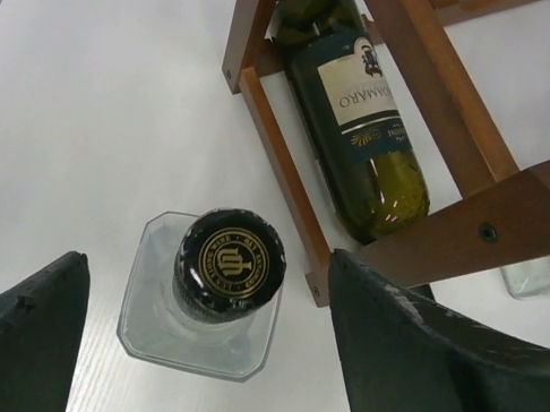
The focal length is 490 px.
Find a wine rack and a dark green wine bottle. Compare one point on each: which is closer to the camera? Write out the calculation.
Wine rack: at (527, 215), depth ≈ 16.6 cm
Dark green wine bottle: at (320, 37), depth ≈ 37.9 cm
Comparison: 16.6 < 37.9
Answer: wine rack
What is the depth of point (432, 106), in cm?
20.2
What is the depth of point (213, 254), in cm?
12.3
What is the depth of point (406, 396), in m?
0.090
